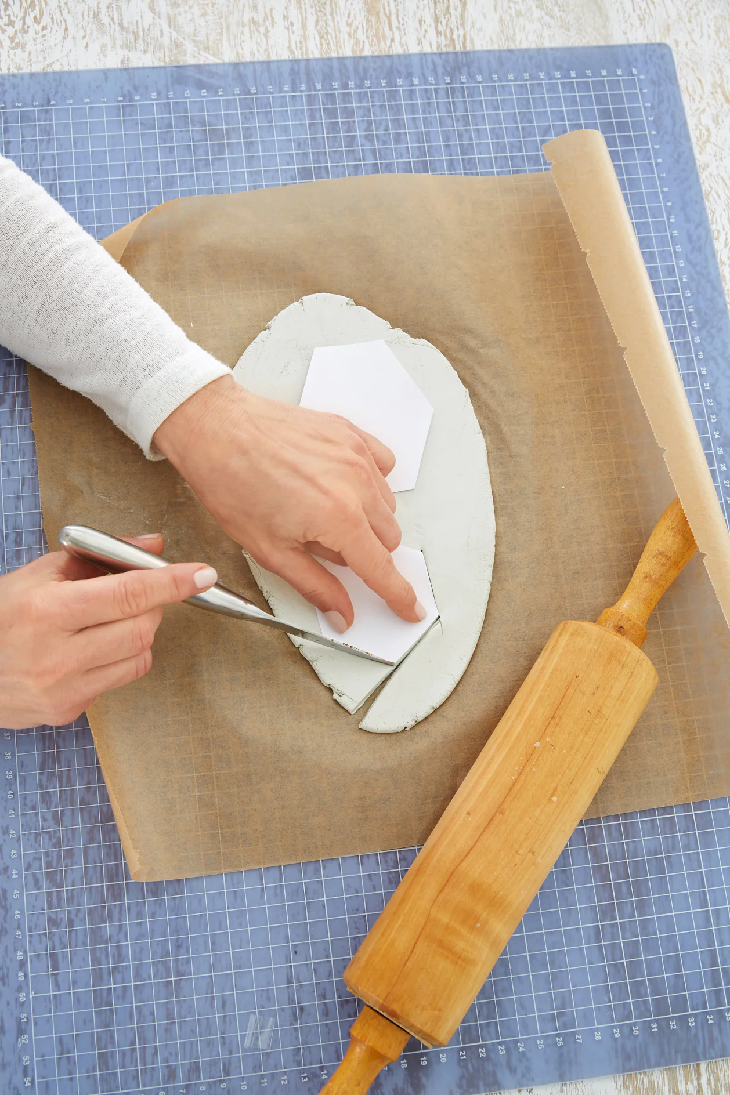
The actual length of the white paper hexagon template seen at <373, 401> is close to 9 centimeters.
The Euclidean distance from the white paper hexagon template seen at <373, 401> to the cuff of sleeve seen at <169, 394> measures 13 centimeters.
Physically, the metal palette knife seen at <209, 600> is about 19 centimeters in length.
Looking at the metal palette knife seen at <209, 600> and the white paper hexagon template seen at <373, 401>, what sits nearer the lens is the metal palette knife.
In camera coordinates, the cuff of sleeve seen at <169, 394> has a depth of 53 centimeters.
